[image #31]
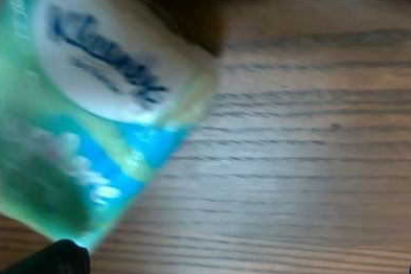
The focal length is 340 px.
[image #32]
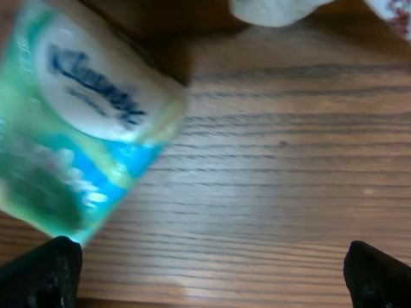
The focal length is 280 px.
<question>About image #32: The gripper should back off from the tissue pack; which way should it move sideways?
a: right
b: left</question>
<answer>a</answer>
